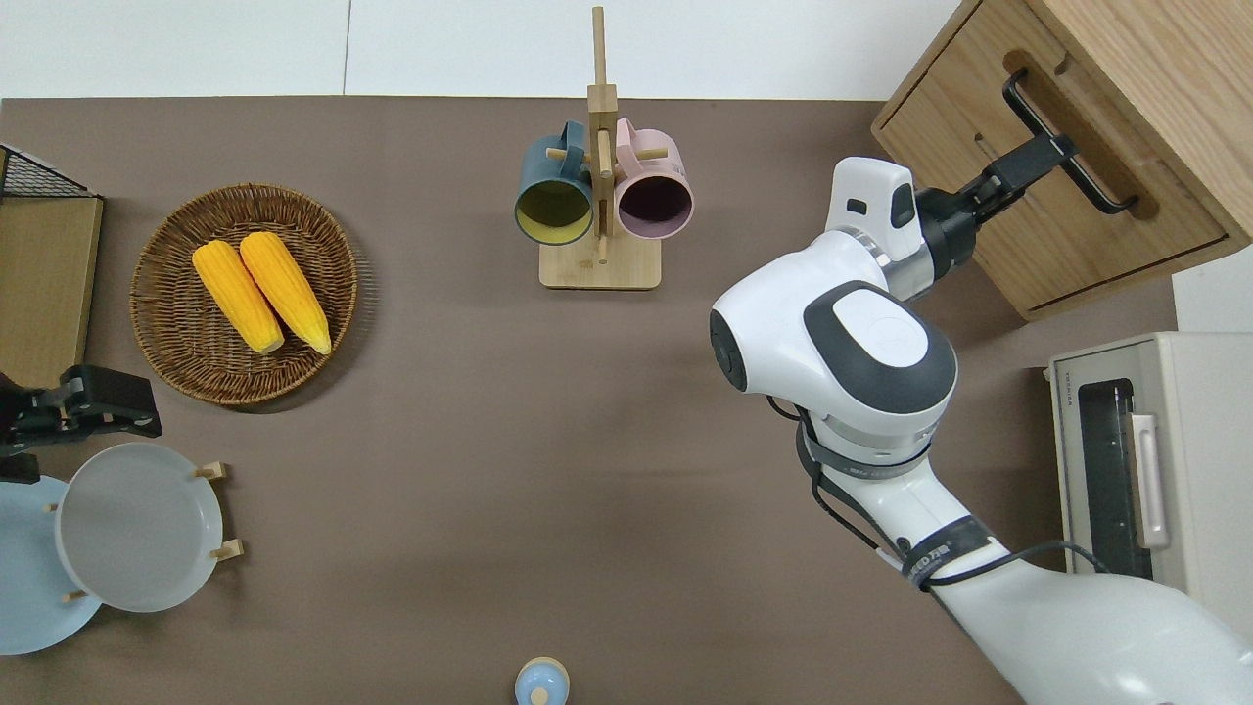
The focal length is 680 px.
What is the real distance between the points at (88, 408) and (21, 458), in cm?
12.9
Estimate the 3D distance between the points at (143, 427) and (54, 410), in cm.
7.5
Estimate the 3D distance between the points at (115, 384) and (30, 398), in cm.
4.3
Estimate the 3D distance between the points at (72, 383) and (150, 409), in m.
0.05
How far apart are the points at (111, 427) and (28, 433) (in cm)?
4.5
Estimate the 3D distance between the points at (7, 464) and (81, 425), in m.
0.09
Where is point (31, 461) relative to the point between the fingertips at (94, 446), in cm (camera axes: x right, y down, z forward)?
-4.1, 1.0, -0.8
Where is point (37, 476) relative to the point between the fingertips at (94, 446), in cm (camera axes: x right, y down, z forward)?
-3.6, 2.1, -0.8
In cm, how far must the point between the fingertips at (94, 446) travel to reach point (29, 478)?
4.4
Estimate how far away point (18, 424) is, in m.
0.42
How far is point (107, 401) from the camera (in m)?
0.44
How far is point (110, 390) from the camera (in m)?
0.45
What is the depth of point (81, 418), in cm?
45.7
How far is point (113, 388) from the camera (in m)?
0.45
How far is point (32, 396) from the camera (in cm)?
42.3
